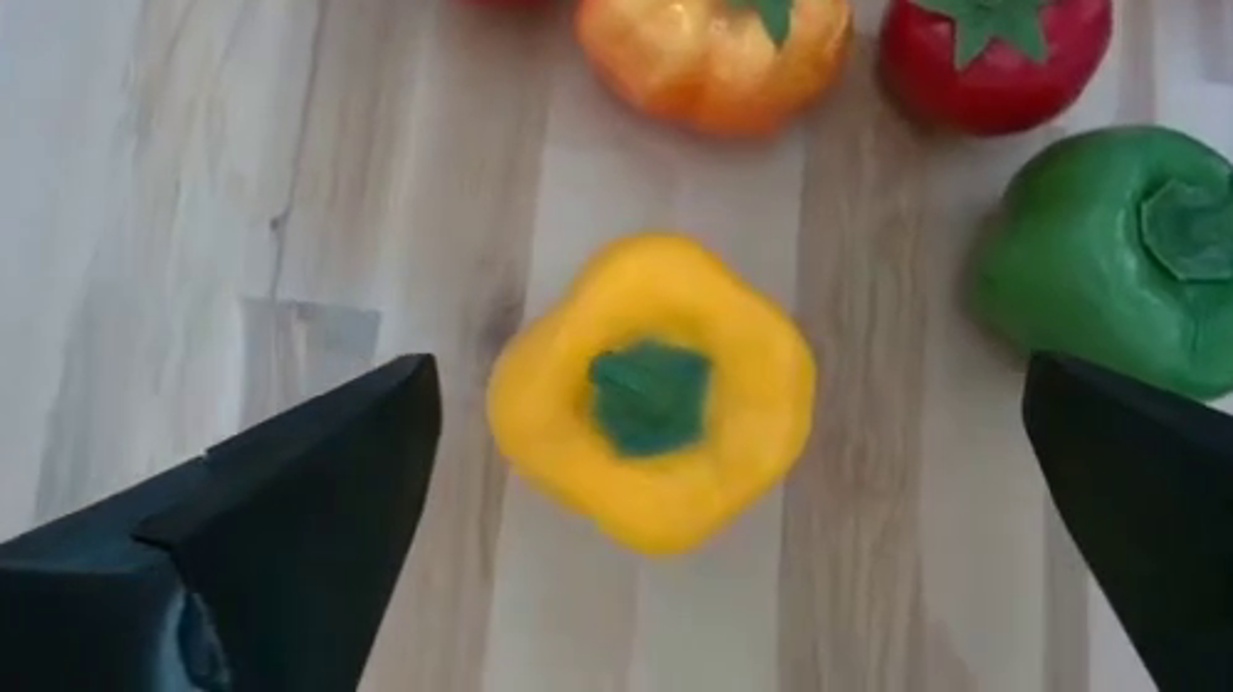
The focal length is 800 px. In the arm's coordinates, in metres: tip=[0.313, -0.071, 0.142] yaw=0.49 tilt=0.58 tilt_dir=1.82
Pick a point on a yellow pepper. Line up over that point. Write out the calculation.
Yellow pepper: pixel (651, 391)
Going straight down, the gripper lands at: (658, 407)
Offset right in the picture ≈ -0.003 m
Offset up in the picture ≈ 0.004 m
Picture right, in the arm's axes = (cos(yaw), sin(yaw)) = (cos(0.49), sin(0.49)) = (0.882, 0.471)
Picture up, in the arm's axes = (-sin(yaw), cos(yaw)) = (-0.471, 0.882)
Move = offset right × picture right + offset up × picture up = -0.003 × (0.882, 0.471) + 0.004 × (-0.471, 0.882) = (-0.005, 0.002) m
Goal = tip + move = (0.313, -0.071) + (-0.005, 0.002) = (0.308, -0.069) m
Distance to move = √((-0.005)² + 0.002²) = 0.005 m
Already lined up (within 0.02 m)? 0.005 < 0.02, so yes
